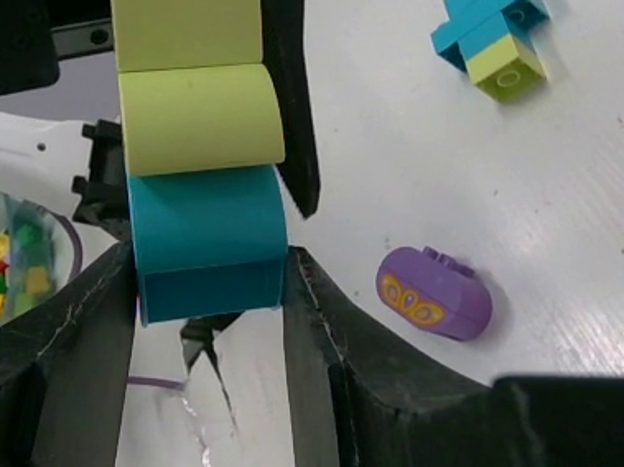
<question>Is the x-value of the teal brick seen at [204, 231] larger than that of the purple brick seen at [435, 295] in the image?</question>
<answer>No</answer>
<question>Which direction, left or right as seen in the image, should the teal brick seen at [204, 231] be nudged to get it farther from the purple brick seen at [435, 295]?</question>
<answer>Left</answer>
